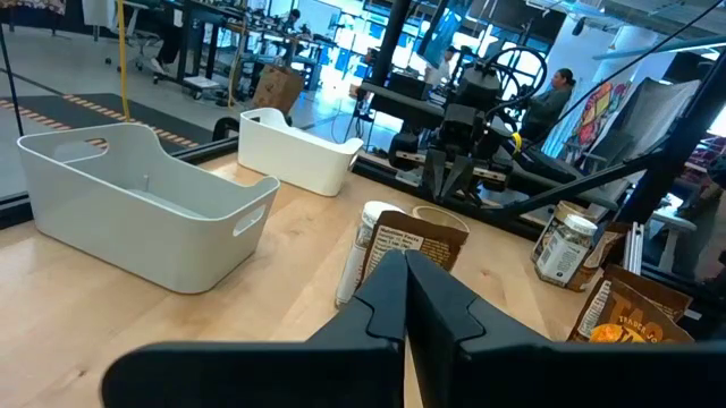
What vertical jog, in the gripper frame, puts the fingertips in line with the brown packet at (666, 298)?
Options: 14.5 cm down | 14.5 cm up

14.5 cm down

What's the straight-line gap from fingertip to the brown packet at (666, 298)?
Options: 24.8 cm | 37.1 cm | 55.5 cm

37.1 cm

